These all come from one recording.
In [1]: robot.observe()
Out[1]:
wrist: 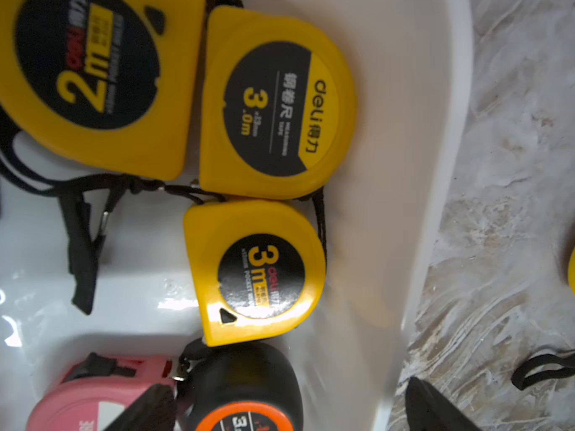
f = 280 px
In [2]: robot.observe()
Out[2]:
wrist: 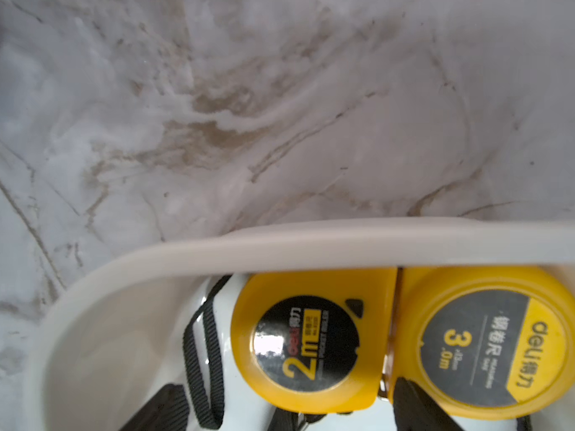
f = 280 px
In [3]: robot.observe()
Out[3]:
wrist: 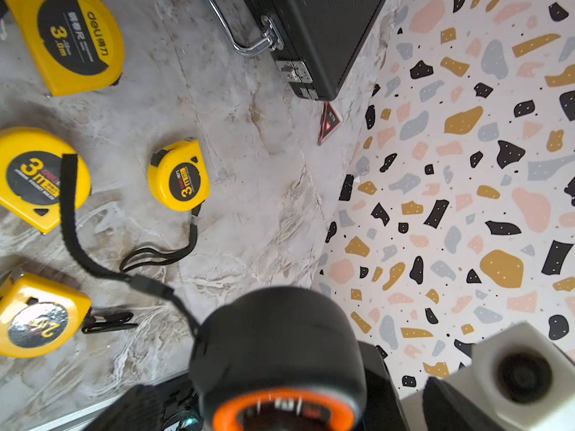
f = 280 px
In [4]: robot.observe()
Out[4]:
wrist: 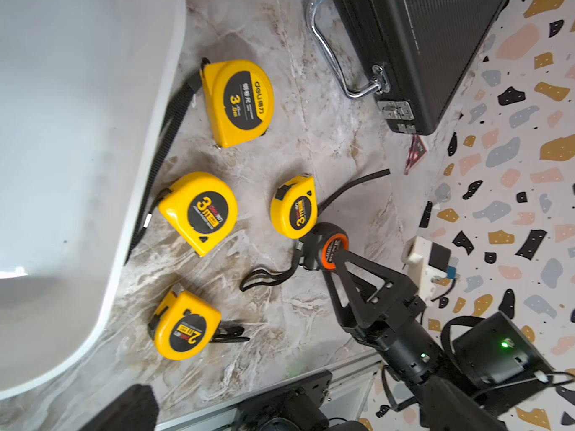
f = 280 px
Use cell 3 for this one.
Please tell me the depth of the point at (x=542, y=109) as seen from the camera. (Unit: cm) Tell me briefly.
About 45.7 centimetres.
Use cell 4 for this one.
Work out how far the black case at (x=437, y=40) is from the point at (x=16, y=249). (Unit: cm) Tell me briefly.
The distance is about 39.9 centimetres.
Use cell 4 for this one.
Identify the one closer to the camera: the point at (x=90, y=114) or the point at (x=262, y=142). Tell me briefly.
Going with the point at (x=90, y=114).
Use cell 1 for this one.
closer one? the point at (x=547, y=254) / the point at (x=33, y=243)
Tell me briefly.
The point at (x=33, y=243) is closer.
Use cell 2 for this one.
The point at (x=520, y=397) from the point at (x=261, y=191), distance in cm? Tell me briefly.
approx 10.7 centimetres
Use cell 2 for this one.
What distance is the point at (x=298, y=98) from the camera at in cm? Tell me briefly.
The camera is 10.4 centimetres from the point at (x=298, y=98).
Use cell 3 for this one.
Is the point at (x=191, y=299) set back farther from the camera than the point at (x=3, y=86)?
yes
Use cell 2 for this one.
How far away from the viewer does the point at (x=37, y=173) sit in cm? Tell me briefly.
I'd estimate 12.4 centimetres.
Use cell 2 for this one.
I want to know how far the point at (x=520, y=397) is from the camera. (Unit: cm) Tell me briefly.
I'd estimate 8.3 centimetres.
